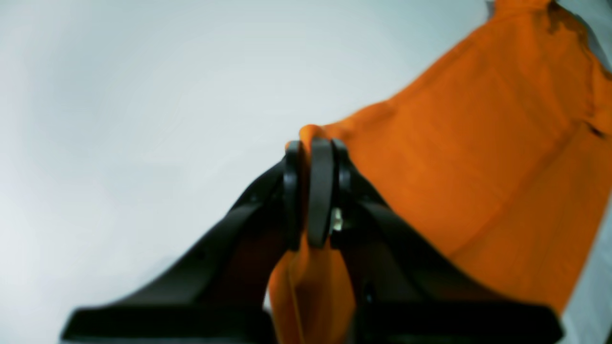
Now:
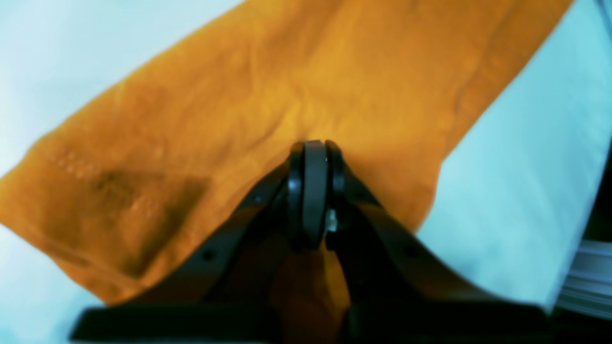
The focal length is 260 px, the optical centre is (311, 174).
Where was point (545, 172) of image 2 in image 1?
[584, 313]
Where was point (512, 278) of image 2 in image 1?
out of view
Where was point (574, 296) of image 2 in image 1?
out of view
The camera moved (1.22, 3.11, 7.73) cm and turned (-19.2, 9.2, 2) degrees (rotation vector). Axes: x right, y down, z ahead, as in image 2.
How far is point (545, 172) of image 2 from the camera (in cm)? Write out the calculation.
In image 1: (584, 313)
Lens distortion: too large to triangulate
Estimated depth ≈ 21.3 cm
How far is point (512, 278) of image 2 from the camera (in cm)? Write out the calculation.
In image 1: out of view, so can't triangulate
Estimated depth ≈ 19.1 cm
